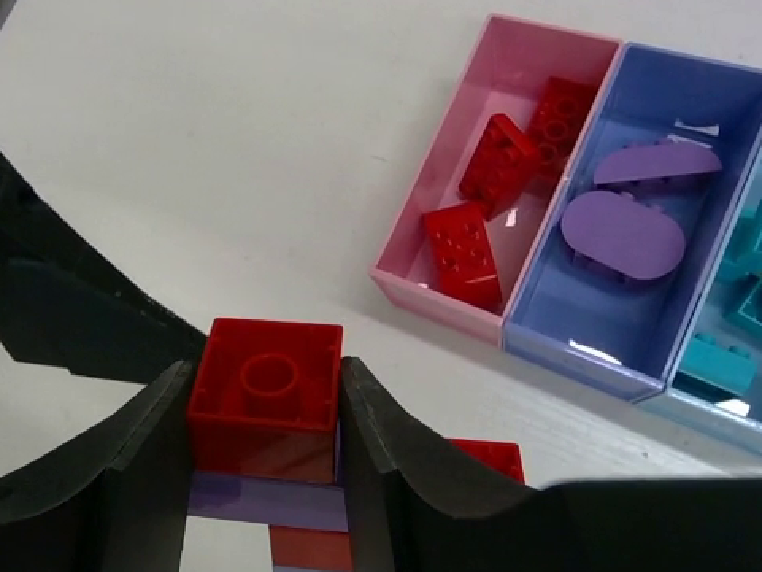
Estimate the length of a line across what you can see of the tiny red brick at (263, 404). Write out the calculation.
True span ~ 3.6 cm
Edges: (259, 475), (268, 322)
Span in the image = sqrt((268 - 259)**2 + (475 - 322)**2) = 153 px
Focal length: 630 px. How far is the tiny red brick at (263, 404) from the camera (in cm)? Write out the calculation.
Distance = focal length * true span / span in the image = 630 * 3.6 / 153 = 14.8 cm
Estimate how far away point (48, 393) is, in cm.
46.5
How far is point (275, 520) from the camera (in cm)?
15.1
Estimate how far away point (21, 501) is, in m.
0.070
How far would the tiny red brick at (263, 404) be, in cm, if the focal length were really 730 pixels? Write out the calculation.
Distance = focal length * true span / span in the image = 730 * 3.6 / 153 = 17.2 cm
